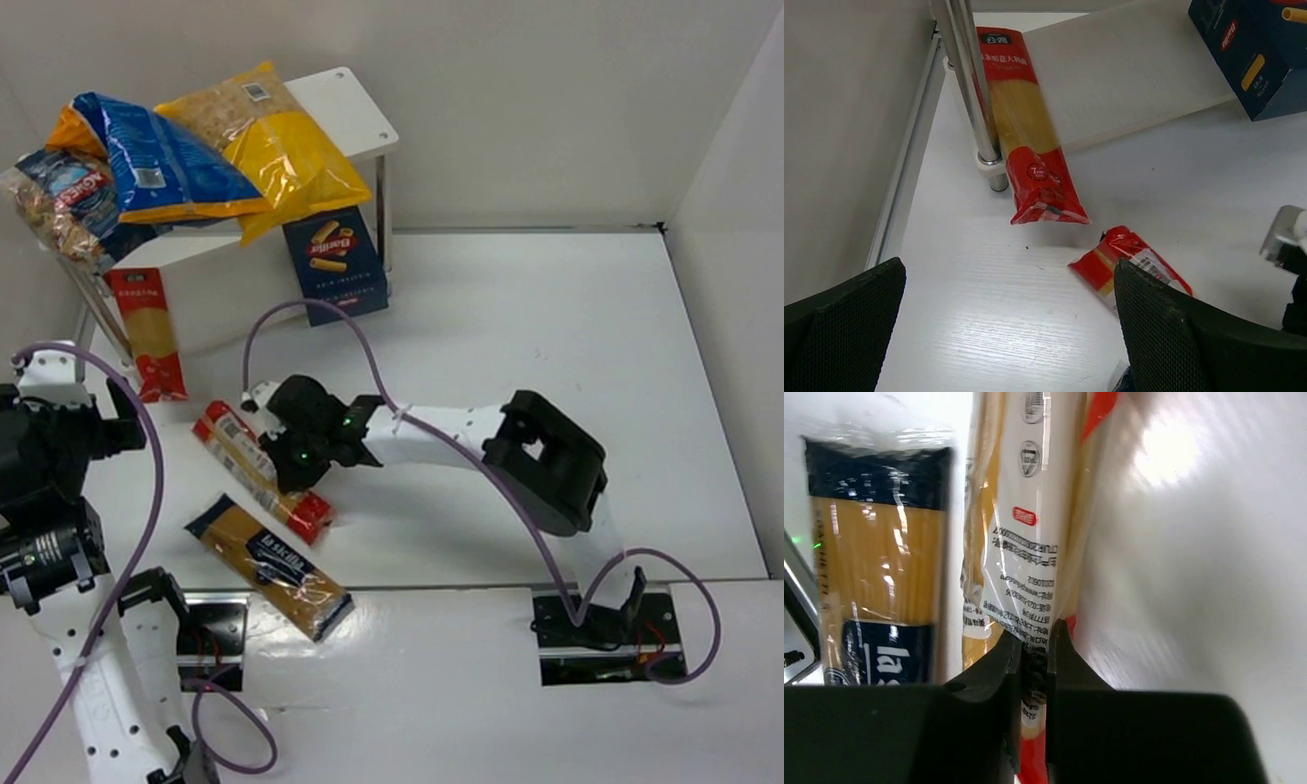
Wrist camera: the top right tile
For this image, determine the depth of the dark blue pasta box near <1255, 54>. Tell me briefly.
14.9 inches or so.
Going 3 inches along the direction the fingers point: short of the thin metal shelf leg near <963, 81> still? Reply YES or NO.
YES.
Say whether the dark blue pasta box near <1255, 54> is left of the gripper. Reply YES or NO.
NO.
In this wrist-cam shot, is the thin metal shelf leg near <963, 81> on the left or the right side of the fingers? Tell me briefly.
Left, no doubt.
